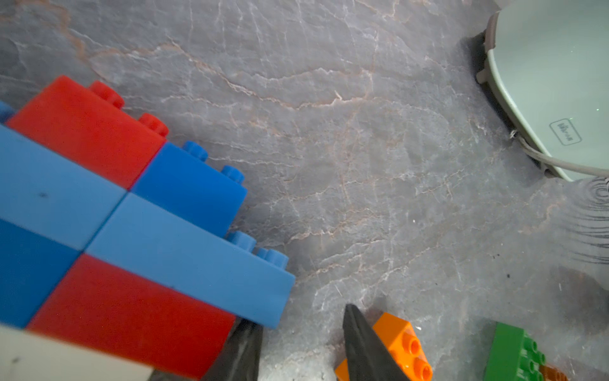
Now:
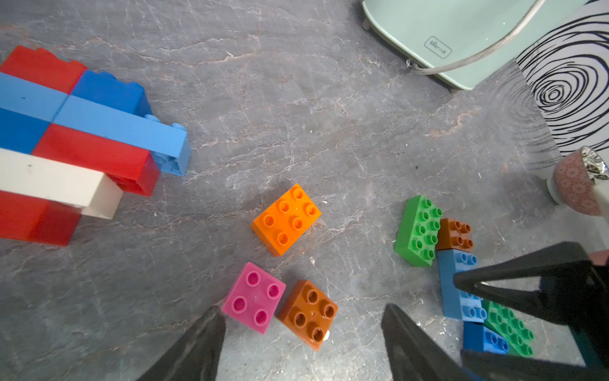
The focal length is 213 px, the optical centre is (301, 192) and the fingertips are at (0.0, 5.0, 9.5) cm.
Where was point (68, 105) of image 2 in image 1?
[121, 214]
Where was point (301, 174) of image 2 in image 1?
[398, 286]
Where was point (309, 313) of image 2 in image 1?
out of view
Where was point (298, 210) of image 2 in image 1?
[409, 369]
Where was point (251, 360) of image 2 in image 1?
out of view
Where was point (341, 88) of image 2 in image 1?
[448, 160]
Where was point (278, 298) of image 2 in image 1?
out of view
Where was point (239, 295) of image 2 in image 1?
out of view
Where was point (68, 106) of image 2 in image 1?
[121, 217]
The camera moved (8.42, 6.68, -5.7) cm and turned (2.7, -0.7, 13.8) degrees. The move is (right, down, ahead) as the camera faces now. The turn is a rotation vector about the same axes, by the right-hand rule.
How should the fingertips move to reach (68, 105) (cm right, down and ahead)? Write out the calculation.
In image 1: (121, 214)
Lens distortion: small
Corrected for the turn = (121, 214) rotated by (-2.7, 0.7, -13.8) degrees = (135, 266)
Parallax in y = 266 - 105 = 161 px
Pixels from centre = 266 - 192 = 74 px
Depth = (focal length * move down - pixels from centre * move ahead) / parallax = (213 * 6.68 - 74 * (-5.7)) / 161 = (1422.84 - (-421.8)) / 161 = 1844.64 / 161 = 11.5 cm
Right of the camera: about -12.6 cm
Down from the camera: about -4.4 cm
From the fingertips = (right, down, depth) - fingertips = (-12.6, -4.4, 11.5) - (0.0, 5.0, 9.5) = (-12.6, -9.4, 2.0) cm
Would the fingertips close on that exact spot? no
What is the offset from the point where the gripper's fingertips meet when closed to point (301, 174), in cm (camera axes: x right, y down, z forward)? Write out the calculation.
In image 1: (398, 286)
Lens distortion: small
Corrected for the turn = (398, 286) rotated by (-2.7, 0.7, -13.8) degrees = (424, 272)
Parallax in x = 424 - 301 = 123 px
Pixels from centre = 424 - 301 = 123 px
Depth = (focal length * move right - pixels from centre * move ahead) / parallax = (213 * 8.42 - 123 * (-5.7)) / 123 = (1793.46 - (-701.1)) / 123 = 2494.56 / 123 = 20.3 cm
Right of the camera = (x - centre x) * depth / focal length = (301 - 301) * 20.3 / 213 = 0.0 cm
Down from the camera = (y - centre y) * depth / focal length = (174 - 192) * 20.3 / 213 = -1.7 cm
From the fingertips = (right, down, depth) - fingertips = (0.0, -1.7, 20.3) - (0.0, 5.0, 9.5) = (0.0, -6.7, 10.8) cm
Would the fingertips close on that exact spot? no
